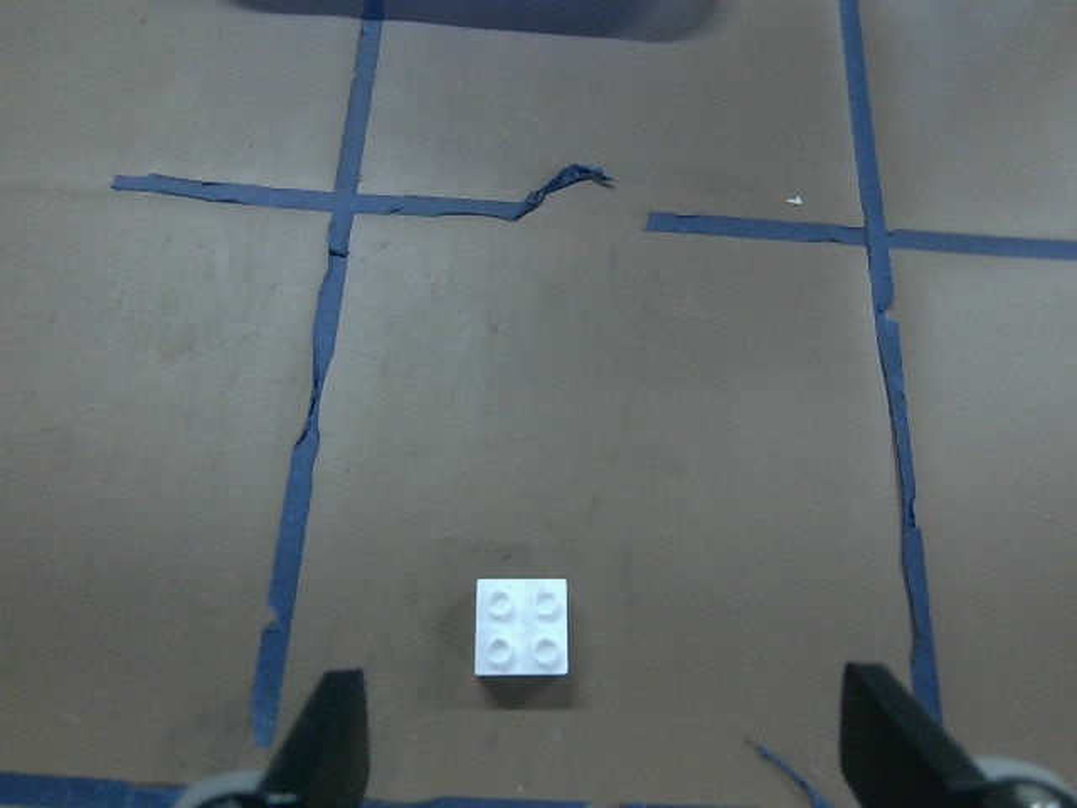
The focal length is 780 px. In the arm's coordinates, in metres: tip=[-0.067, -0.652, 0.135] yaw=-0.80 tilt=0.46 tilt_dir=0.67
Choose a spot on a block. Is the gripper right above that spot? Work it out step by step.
Block: pixel (522, 613)
Going straight down, the gripper lands at: (561, 695)
Error right in the image ≈ -0.014 m
Error up in the image ≈ 0.026 m
Image right, in the arm's axes = (cos(yaw), sin(yaw)) = (cos(-0.80), sin(-0.80)) = (0.697, -0.717)
Image up, in the arm's axes = (-sin(yaw), cos(yaw)) = (0.717, 0.697)
Move = error right × image right + error up × image up = -0.014 × (0.697, -0.717) + 0.026 × (0.717, 0.697) = (0.009, 0.028) m
Target = tip + move = (-0.067, -0.652) + (0.009, 0.028) = (-0.058, -0.624) m
Length of the move = √(0.009² + 0.028²) = 0.029 m
Lined up (within 0.02 m)? 0.029 ≥ 0.02, so no
